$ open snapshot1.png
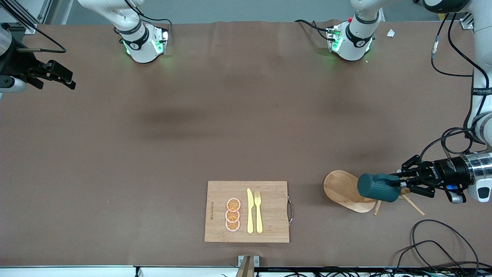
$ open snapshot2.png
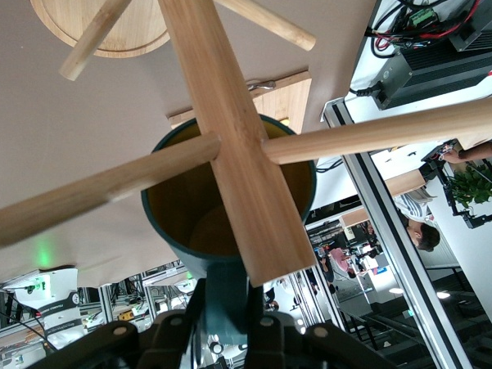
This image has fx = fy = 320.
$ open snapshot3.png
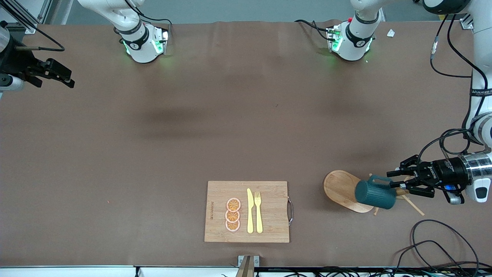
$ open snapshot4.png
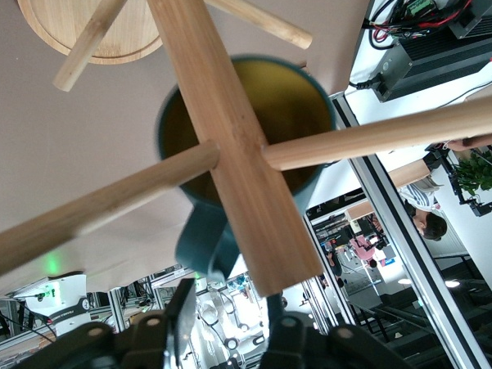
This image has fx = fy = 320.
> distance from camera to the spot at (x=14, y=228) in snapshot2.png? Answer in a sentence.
The spot at (x=14, y=228) in snapshot2.png lies at roughly 75 millimetres from the camera.
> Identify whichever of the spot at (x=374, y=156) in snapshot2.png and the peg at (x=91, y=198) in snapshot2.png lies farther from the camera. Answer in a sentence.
Looking at the spot at (x=374, y=156) in snapshot2.png and the peg at (x=91, y=198) in snapshot2.png, the one further back is the spot at (x=374, y=156) in snapshot2.png.
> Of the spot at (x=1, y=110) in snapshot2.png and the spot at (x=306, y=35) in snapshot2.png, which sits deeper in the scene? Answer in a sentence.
Of the spot at (x=1, y=110) in snapshot2.png and the spot at (x=306, y=35) in snapshot2.png, the one with the larger depth is the spot at (x=1, y=110) in snapshot2.png.
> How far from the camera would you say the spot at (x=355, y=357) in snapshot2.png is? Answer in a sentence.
The spot at (x=355, y=357) in snapshot2.png appears at a camera distance of 96 millimetres.
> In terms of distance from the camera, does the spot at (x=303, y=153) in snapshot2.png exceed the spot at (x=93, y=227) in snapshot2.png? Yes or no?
no
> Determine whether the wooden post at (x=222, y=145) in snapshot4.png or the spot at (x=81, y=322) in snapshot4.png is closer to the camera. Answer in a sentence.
Between the spot at (x=81, y=322) in snapshot4.png and the wooden post at (x=222, y=145) in snapshot4.png, the nearer to the camera turns out to be the wooden post at (x=222, y=145) in snapshot4.png.
